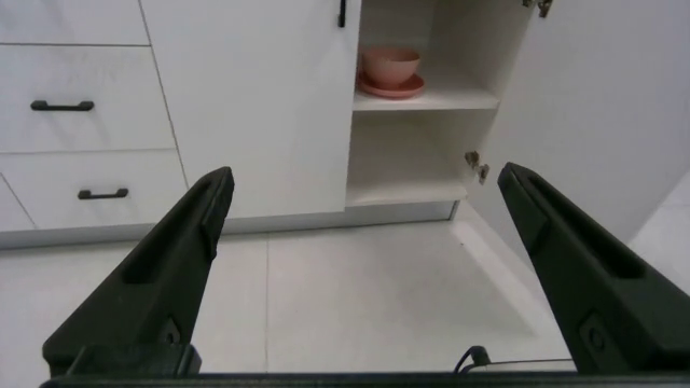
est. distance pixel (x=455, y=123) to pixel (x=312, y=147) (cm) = 47.8
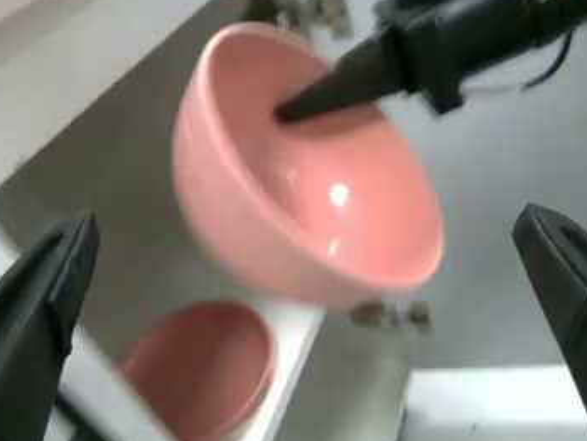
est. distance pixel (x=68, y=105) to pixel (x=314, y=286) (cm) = 17.0
